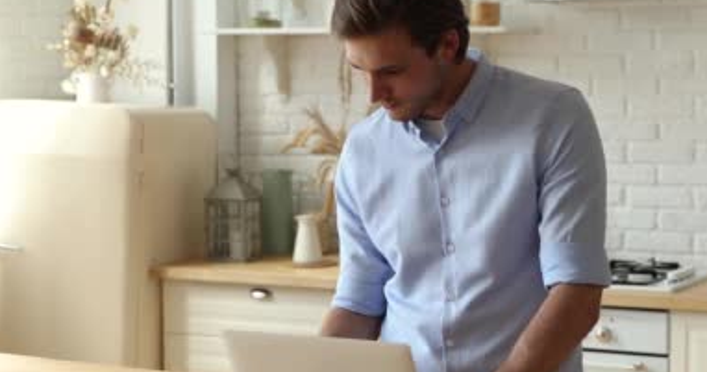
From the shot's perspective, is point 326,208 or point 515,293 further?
point 326,208

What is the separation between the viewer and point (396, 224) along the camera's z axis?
285cm

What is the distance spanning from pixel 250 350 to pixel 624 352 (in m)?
2.20

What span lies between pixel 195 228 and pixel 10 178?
0.68 meters

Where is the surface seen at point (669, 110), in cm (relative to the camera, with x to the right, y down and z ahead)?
(105, -25, 490)

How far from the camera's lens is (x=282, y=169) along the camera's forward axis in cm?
560

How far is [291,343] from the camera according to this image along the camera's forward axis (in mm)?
2376

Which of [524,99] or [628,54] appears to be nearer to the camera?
[524,99]

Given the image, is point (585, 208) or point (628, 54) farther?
point (628, 54)

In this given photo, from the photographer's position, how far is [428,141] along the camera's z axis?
2.84m

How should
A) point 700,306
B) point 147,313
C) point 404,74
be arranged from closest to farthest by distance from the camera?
1. point 404,74
2. point 700,306
3. point 147,313

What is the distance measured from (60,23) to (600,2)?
2.07m

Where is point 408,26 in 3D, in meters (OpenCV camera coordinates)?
(0.10, -0.28, 2.62)

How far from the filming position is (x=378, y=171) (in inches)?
114

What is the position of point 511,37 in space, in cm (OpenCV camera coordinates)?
(55, -51, 514)

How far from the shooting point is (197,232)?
17.6ft

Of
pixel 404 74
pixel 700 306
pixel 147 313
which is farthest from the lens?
pixel 147 313

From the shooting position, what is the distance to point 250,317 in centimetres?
497

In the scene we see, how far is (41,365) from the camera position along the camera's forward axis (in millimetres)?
3262

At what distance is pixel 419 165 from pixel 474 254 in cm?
21

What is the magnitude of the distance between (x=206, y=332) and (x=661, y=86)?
1.74m

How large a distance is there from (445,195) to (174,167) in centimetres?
253

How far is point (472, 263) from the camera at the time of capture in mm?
2776
